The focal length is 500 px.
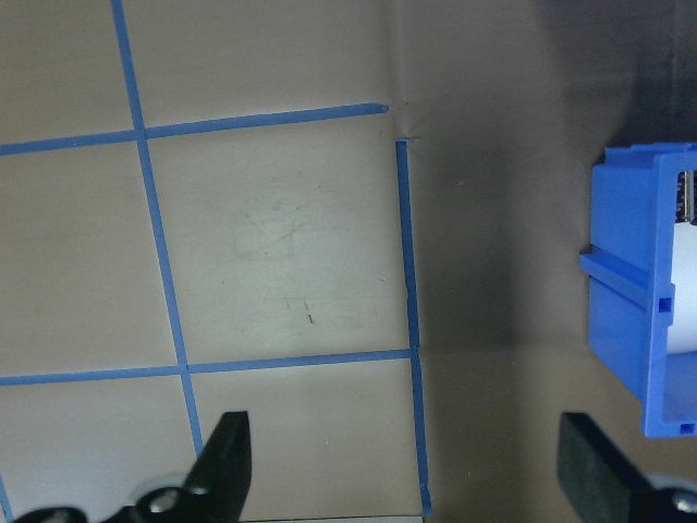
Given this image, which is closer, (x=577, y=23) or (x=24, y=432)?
(x=577, y=23)

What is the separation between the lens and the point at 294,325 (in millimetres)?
506

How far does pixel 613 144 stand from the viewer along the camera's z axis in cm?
44.8

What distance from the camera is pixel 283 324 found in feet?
1.66

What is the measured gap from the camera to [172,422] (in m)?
0.54

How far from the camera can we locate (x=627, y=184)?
0.38 m

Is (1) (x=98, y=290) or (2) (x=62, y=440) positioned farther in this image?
(2) (x=62, y=440)

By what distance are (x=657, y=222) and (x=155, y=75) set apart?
0.42 meters

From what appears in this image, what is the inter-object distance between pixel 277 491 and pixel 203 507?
494 mm

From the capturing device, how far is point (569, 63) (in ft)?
1.42

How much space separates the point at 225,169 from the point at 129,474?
1.177ft

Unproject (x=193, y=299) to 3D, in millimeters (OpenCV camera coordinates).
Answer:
(-160, 37, 505)

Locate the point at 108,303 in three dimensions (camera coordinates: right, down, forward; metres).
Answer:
(-0.248, 0.042, 0.511)

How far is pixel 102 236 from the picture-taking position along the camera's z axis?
1.623 feet

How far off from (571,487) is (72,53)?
513 millimetres

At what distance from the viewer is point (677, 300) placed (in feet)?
1.54

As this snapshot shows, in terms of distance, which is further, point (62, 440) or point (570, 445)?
point (62, 440)

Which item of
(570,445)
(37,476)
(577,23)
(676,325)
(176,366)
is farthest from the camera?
(37,476)

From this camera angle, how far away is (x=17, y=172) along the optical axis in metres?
0.48

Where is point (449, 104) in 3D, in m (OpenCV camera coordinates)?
(0.085, -0.140, 0.447)

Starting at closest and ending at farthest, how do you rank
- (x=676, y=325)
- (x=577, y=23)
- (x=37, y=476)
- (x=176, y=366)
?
(x=577, y=23) → (x=676, y=325) → (x=176, y=366) → (x=37, y=476)

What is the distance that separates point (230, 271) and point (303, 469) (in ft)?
0.75

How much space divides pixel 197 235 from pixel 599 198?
0.37 metres
